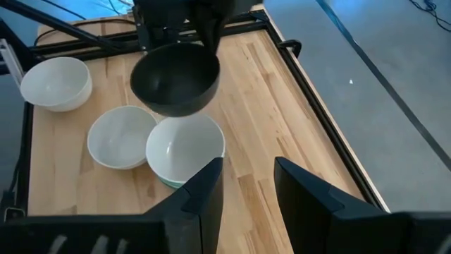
- Please estimate how far the black bowl located at (174,80) lies ahead of the gripper tips along its pointing axis. Round it. Don't use digits.
- thirty-three centimetres
- How far is the black bowl located at (174,80) displaced sideways from the gripper fingers? Round it. Don't use digits.
- eleven centimetres left
